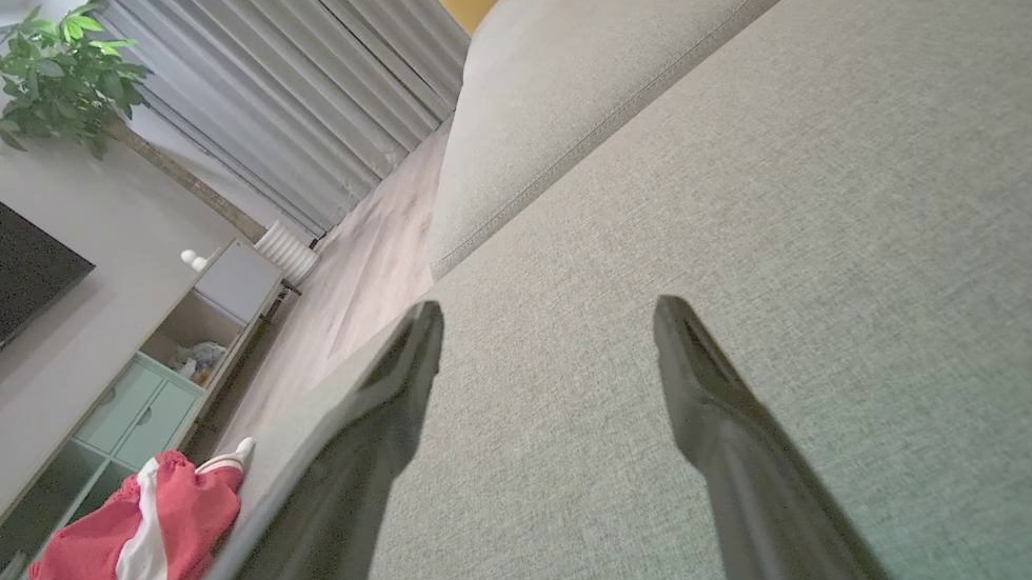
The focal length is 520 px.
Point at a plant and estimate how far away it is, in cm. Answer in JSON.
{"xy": [64, 80], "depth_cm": 262.4}
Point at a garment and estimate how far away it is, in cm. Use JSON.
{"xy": [140, 537], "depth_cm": 38.9}
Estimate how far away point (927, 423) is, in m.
0.14
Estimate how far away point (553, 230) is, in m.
0.36
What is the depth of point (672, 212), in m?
0.27
